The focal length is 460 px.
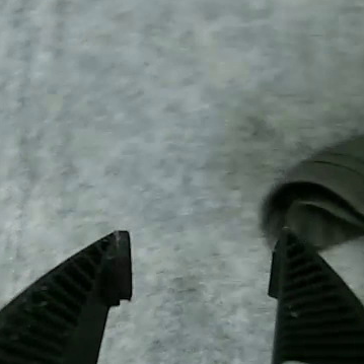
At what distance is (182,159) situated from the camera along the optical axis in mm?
176

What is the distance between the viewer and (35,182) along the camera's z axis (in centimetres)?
17.5

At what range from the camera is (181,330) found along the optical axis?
0.612ft

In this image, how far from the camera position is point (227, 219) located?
0.180 metres

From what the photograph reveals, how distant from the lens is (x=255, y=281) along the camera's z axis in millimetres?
184

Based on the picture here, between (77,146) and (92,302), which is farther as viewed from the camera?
(77,146)

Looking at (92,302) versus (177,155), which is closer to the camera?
(92,302)

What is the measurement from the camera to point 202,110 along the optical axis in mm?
172

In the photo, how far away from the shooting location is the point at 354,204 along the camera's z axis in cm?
14.8

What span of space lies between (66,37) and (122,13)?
2.2cm

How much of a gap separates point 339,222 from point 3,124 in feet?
0.426

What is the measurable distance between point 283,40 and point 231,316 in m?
0.107

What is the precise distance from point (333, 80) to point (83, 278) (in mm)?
116

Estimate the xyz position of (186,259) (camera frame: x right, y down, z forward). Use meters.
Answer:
(0.002, 0.030, 0.182)

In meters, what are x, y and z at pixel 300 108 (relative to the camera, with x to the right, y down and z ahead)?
(0.043, -0.027, 0.173)

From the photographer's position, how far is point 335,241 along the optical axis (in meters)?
0.175

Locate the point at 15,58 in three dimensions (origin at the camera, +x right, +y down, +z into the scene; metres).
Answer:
(-0.062, -0.046, 0.167)

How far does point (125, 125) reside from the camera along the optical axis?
17.2cm

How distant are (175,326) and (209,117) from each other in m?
0.084

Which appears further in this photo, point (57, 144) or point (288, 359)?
point (57, 144)

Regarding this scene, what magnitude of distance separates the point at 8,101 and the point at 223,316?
0.389ft
